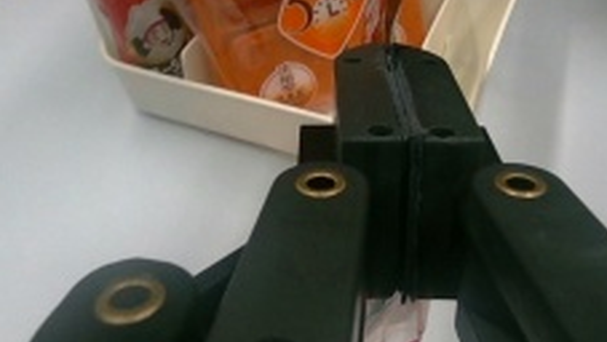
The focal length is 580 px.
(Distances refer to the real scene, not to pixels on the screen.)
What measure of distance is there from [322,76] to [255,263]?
28.5 cm

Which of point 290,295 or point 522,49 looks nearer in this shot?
point 290,295

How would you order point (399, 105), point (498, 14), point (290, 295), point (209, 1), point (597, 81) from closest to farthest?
point (290, 295) < point (399, 105) < point (209, 1) < point (498, 14) < point (597, 81)

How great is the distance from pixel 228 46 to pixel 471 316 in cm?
25.1

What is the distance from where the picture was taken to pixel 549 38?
0.415m

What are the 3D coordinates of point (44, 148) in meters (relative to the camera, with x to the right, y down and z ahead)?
(-0.160, -0.015, 0.372)

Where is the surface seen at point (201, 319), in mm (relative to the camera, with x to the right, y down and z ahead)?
(-11, 16, 65)

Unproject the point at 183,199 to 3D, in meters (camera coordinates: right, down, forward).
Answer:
(-0.068, 0.015, 0.342)

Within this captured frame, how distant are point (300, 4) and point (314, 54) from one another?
0.102 ft

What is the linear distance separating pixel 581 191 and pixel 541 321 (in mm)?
304

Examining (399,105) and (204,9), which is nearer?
(399,105)

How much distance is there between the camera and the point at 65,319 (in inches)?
2.36

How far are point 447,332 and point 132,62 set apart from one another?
229 millimetres

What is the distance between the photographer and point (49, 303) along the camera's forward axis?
306 mm

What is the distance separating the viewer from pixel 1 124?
1.272 ft

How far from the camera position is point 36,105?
39.7cm

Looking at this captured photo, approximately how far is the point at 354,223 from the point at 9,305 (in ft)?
0.939

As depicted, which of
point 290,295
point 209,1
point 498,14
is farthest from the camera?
point 498,14

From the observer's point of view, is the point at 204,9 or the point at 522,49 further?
the point at 522,49

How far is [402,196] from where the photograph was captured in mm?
89

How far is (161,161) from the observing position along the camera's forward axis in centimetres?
36.0

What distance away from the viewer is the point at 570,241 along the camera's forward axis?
0.065 metres

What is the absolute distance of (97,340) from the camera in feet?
0.188
